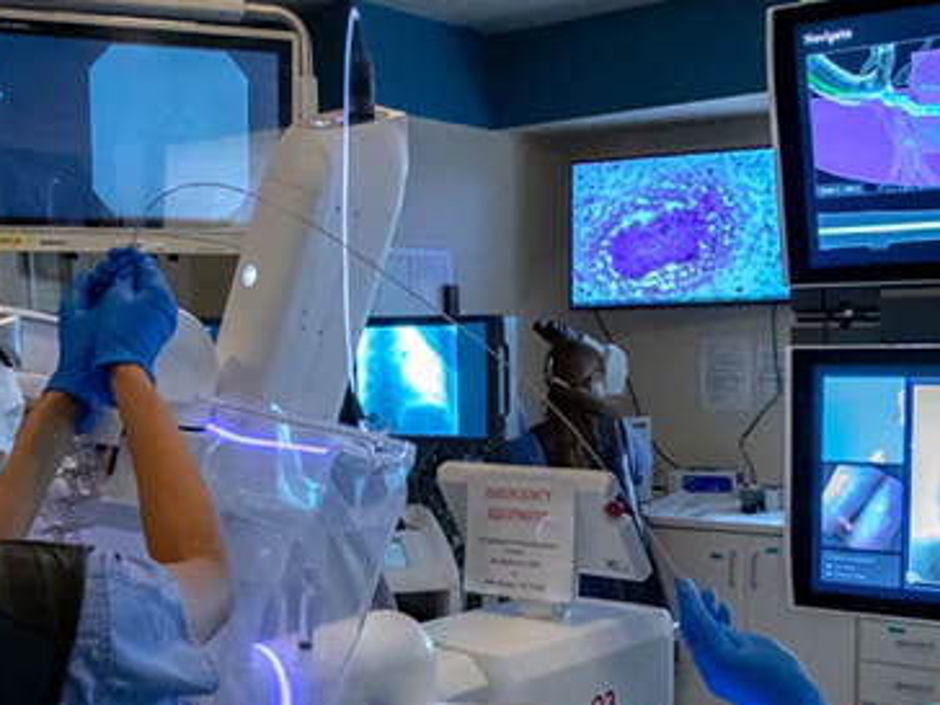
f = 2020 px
1. How far does the camera sit from the white machine housing at <313, 262>?
Around 215cm.
2. Depth to the blue nitrile glove at <752, 670>, please.
Around 185cm.
3. Work out how far the spot at pixel <406, 667> is from the camera's viewpoint.
Around 206cm.
4. Is the spot at pixel <845, 280> more than 350cm from where the picture was taken? Answer yes or no.
No.
5. Does the spot at pixel <910, 479> fall at a range of less than 300cm from the camera? Answer yes or no.
Yes.
6. What distance separates the spot at pixel <902, 468> from the camera?
Around 232cm.
7. How far from the blue nitrile glove at <752, 670> is the white machine housing at <313, 262>?
Around 68cm.
8. Estimate the real-world distance between the spot at pixel <910, 479> and the spot at pixel <845, 280>.
Around 25cm.
